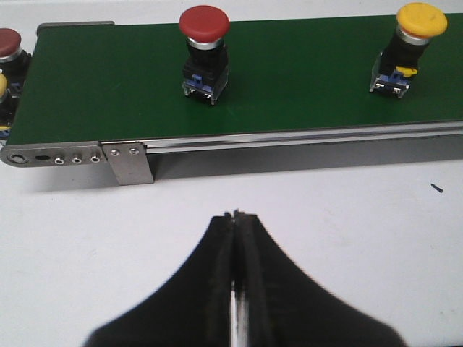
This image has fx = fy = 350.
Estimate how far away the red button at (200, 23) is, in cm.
26.6
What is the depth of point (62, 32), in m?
0.364
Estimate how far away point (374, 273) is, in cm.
31.3
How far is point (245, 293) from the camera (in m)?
0.084
